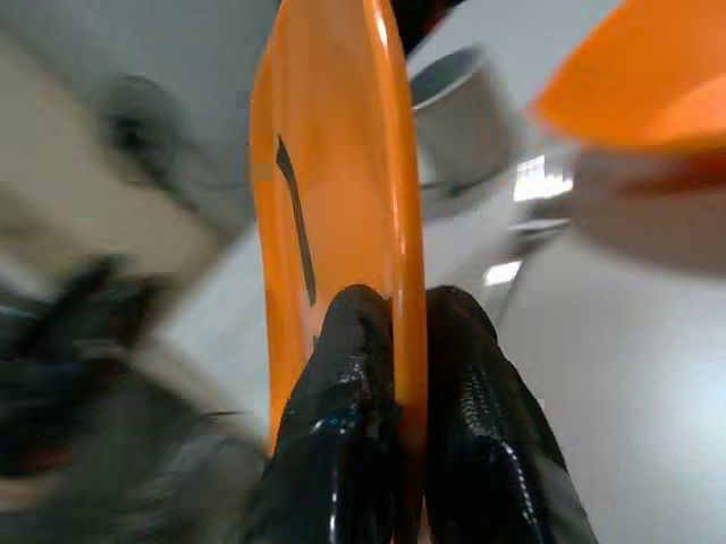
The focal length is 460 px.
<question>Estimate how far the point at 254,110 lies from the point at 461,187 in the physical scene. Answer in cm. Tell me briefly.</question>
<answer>Somewhere around 21 centimeters.</answer>
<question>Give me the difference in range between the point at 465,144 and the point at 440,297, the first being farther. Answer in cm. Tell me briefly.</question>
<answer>Around 26 centimeters, I think.</answer>
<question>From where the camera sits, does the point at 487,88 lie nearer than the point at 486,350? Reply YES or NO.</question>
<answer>NO</answer>
